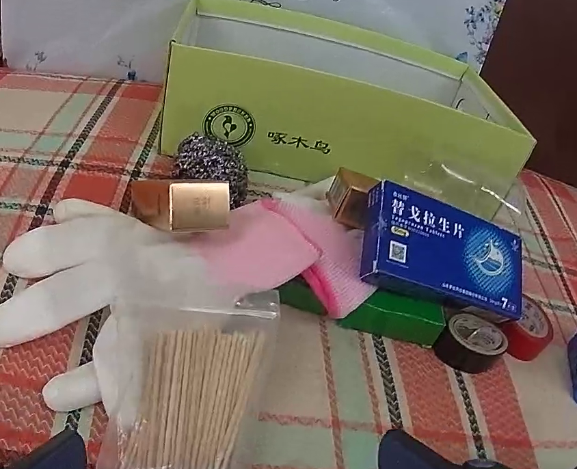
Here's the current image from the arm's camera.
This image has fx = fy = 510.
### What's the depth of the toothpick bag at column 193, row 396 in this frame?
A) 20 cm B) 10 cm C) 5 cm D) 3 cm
A) 20 cm

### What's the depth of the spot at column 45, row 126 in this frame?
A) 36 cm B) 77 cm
A) 36 cm

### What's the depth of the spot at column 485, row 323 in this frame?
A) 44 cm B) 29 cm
B) 29 cm

